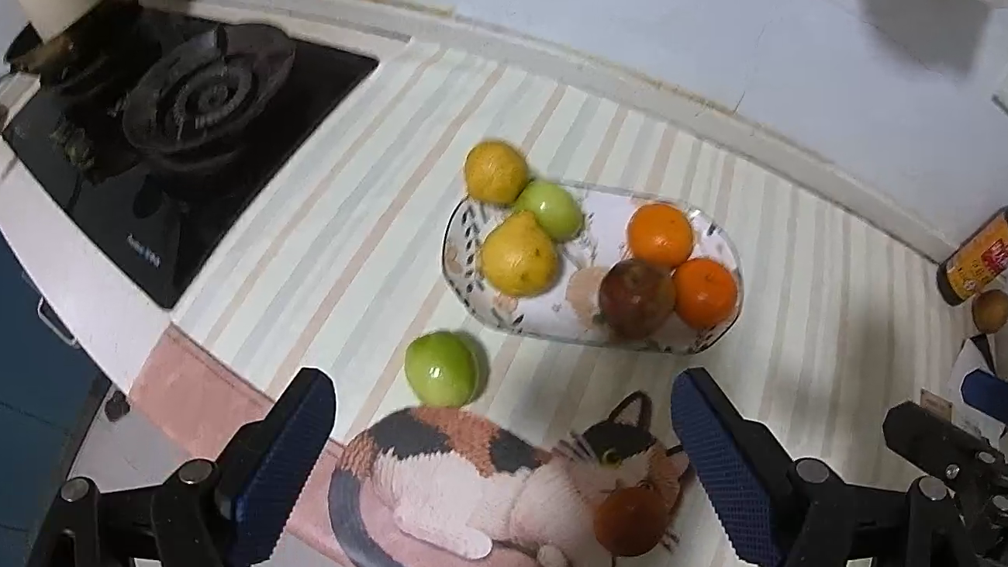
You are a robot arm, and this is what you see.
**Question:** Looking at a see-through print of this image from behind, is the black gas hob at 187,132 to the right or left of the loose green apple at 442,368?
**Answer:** Right.

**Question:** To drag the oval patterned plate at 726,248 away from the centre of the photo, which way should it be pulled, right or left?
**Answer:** Right.

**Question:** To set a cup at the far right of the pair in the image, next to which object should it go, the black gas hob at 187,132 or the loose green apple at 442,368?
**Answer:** The loose green apple.

